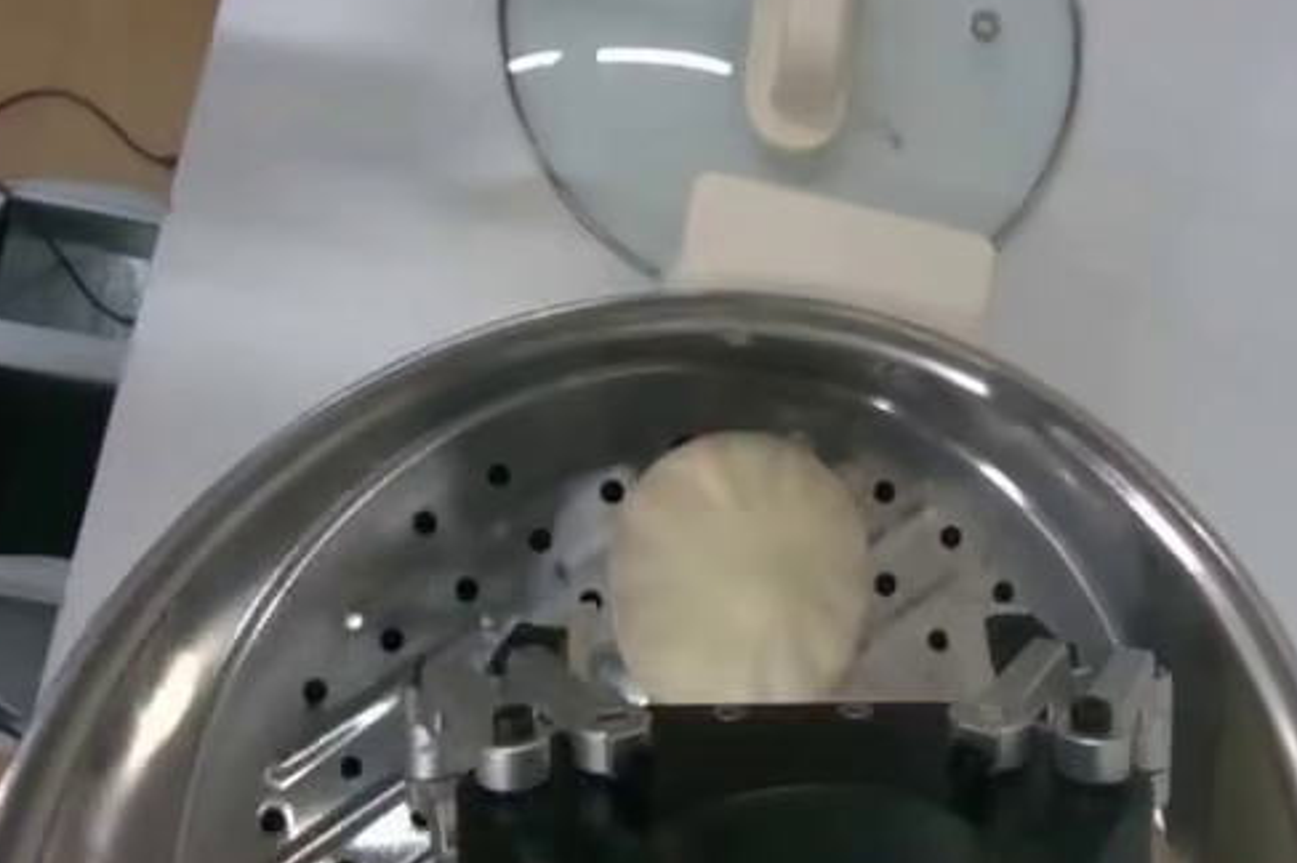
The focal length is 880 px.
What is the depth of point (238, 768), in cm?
24.8
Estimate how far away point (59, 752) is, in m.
0.228
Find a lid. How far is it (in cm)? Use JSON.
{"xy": [917, 17], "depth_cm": 43.0}
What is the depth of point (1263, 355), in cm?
43.3
